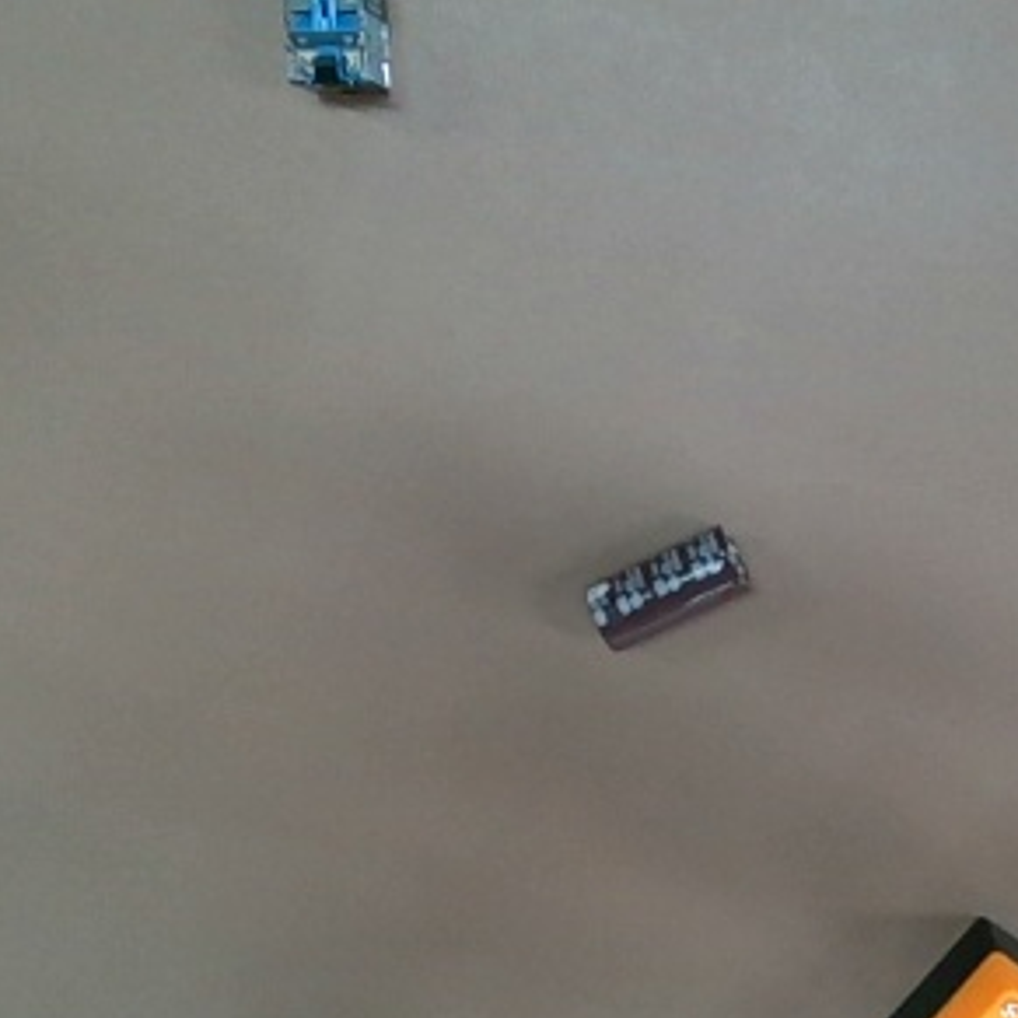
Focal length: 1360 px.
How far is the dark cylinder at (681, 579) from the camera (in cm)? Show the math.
Real size ≈ 6.5 cm
Opposite edges: (592, 623), (740, 552)
Size in pixels = √((740 - 592)² + (623 - 552)²) = 164 px
Depth = focal length × real size / size in pixels = 1360 × 6.5 / 164 = 53.9 cm
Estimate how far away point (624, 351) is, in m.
0.54
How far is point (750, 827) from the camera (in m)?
0.59
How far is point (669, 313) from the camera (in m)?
0.53
